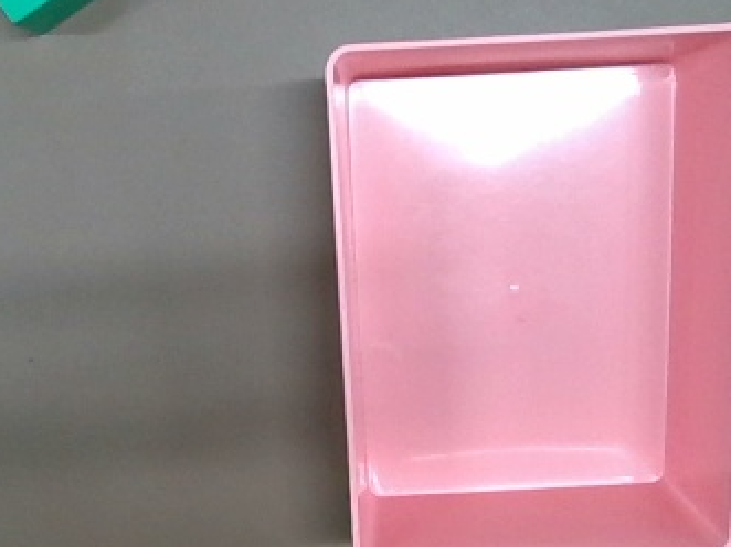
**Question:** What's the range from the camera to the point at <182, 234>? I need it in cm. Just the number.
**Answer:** 59.7

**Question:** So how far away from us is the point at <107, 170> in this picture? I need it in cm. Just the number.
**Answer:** 58.9

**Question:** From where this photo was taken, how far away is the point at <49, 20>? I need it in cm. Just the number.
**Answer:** 55.8

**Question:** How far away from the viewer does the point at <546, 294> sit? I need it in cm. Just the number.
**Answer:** 60.5

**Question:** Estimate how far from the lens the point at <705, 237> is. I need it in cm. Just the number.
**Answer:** 55.1

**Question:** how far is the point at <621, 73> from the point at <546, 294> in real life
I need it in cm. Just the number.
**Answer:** 15.5

